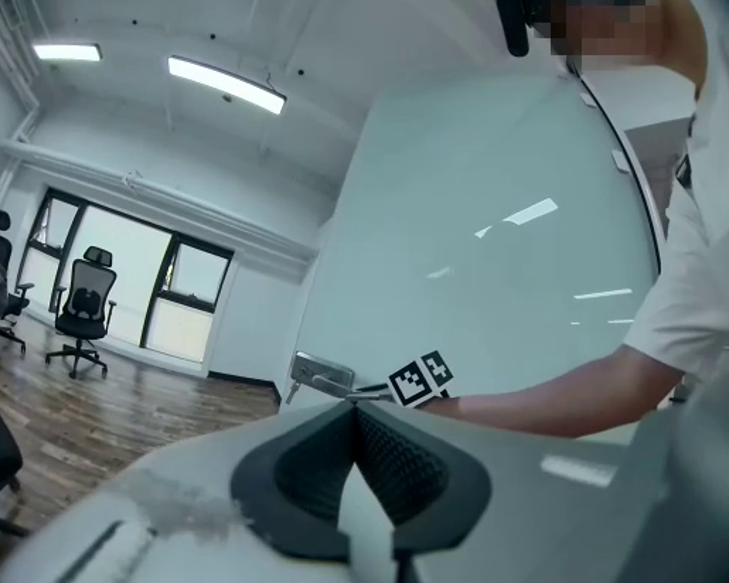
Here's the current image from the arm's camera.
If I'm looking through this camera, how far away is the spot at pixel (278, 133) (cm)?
Approx. 219.5 centimeters
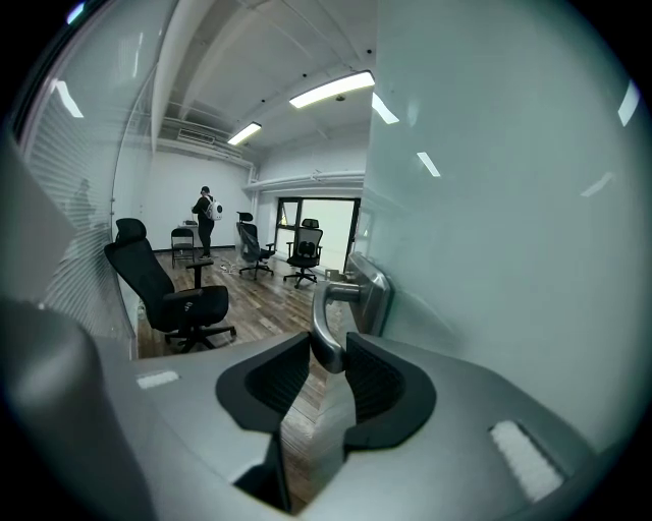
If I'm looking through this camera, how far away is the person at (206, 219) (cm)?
Approx. 281.3 centimeters
